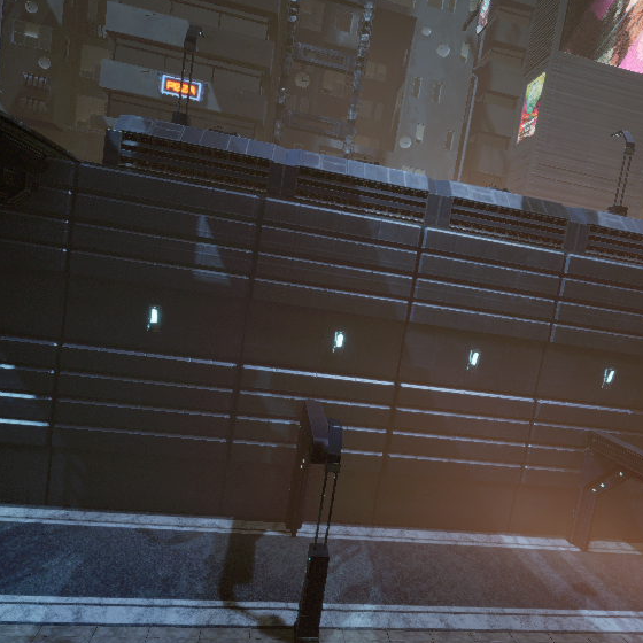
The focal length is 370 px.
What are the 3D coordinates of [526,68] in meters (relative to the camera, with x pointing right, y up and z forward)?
(15.42, 19.03, 27.03)

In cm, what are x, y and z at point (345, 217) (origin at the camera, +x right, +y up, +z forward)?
(86, 374, 1314)

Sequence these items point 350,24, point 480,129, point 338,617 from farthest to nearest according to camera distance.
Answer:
1. point 480,129
2. point 350,24
3. point 338,617

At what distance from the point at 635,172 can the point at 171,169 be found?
3158cm

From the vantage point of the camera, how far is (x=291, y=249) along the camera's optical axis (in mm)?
13050

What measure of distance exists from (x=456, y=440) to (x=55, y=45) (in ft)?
98.0

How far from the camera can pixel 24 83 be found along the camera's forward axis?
20847mm

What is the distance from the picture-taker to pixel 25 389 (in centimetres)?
1257

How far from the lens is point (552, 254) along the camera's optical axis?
46.7 ft

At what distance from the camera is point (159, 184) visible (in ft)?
40.4

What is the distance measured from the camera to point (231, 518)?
1410 cm

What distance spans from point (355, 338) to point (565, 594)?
1137 cm

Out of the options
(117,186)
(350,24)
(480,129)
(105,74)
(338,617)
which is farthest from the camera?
(480,129)

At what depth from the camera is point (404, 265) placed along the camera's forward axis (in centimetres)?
1360

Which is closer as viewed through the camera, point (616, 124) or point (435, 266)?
point (435, 266)

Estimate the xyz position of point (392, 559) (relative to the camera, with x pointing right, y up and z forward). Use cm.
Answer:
(252, -844, 1313)

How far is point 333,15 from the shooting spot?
78.8ft

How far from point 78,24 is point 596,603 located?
38.1 metres

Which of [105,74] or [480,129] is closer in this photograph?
[105,74]

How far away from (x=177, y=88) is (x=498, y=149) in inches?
904

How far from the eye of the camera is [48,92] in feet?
69.9

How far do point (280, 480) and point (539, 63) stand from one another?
32.1m

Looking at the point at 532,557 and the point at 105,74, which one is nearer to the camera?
the point at 532,557
